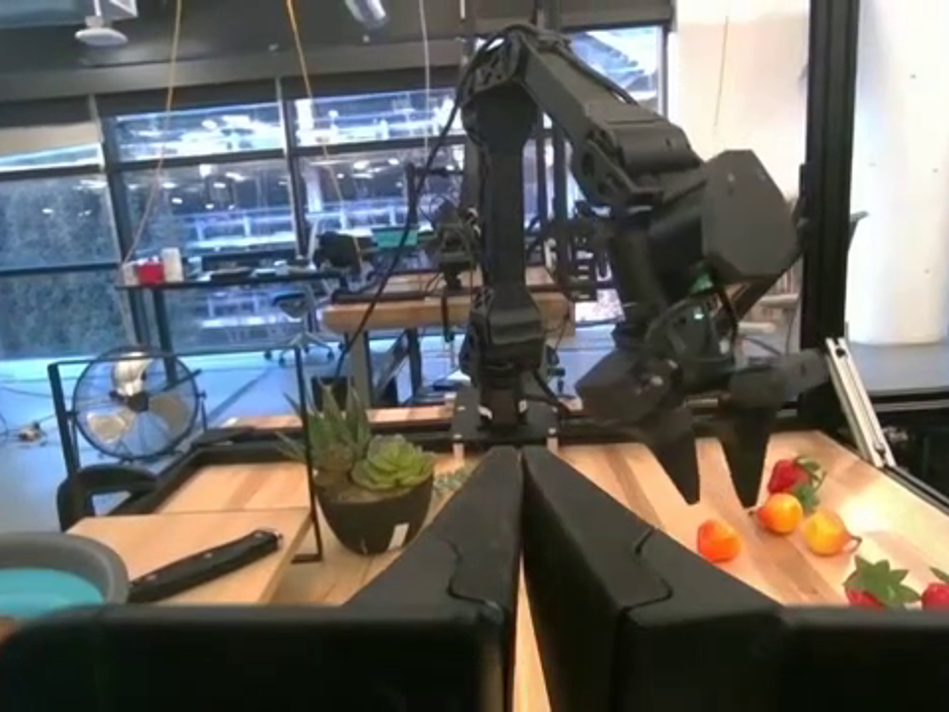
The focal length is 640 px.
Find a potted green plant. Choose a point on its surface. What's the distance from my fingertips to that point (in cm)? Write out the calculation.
Where the fingertips would meet: pixel (528, 474), depth ≈ 11.0 cm
Potted green plant: pixel (374, 471), depth ≈ 53.0 cm
Forward = object depth − fingertip depth = 53.0 − 11.0 = 42.0 cm
Right of the fingertips ≈ -8.8 cm
Down from the fingertips ≈ 7.1 cm
Total distance = √(forward² + right² + down²) = √(42.0² + (-8.8)² + 7.1²) = 43.5 cm
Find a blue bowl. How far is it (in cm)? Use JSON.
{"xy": [14, 574], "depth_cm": 31.7}
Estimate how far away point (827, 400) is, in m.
0.712
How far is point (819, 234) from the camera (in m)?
0.680
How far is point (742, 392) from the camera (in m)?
0.402
